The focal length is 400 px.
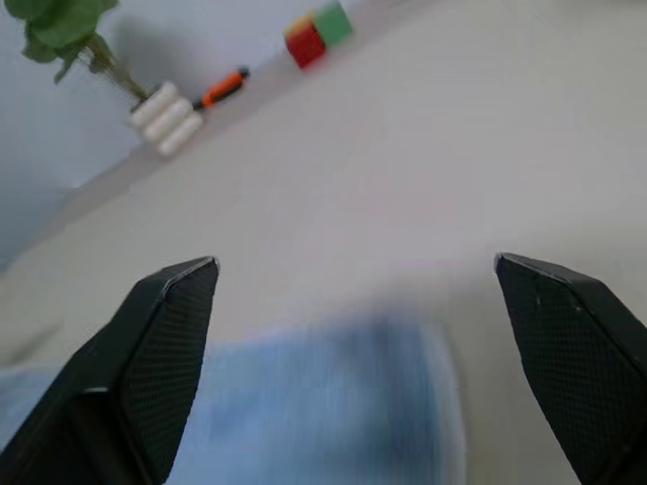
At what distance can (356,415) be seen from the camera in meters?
0.154

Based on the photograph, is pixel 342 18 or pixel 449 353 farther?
pixel 342 18

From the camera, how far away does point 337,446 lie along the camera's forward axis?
0.497 feet

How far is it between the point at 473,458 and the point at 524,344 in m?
0.055

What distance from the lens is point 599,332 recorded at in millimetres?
64

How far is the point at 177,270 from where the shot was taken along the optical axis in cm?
8.5

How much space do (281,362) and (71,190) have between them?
33.40 inches

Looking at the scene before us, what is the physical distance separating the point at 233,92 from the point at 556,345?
64.3 cm

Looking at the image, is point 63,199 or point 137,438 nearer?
point 137,438

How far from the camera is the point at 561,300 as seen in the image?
0.074m

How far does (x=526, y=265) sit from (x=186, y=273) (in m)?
0.073

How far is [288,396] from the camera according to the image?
177 millimetres

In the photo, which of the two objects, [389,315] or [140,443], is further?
[389,315]

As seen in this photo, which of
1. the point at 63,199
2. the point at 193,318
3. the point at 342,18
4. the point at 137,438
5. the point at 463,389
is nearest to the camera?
the point at 137,438

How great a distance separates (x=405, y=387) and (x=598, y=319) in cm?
9.5

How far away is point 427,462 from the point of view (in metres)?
0.130

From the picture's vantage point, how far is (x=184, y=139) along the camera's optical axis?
59.9cm

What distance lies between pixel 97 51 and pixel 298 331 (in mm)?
559

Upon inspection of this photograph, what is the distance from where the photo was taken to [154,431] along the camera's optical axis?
0.212ft

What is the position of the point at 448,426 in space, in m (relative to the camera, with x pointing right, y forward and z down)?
(0.043, 0.133, 0.061)

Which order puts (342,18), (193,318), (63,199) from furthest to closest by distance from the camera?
(63,199)
(342,18)
(193,318)

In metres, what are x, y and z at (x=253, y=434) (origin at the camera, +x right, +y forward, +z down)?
(-0.029, 0.176, 0.085)

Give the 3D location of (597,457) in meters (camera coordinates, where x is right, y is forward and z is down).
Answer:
(0.045, 0.064, 0.035)
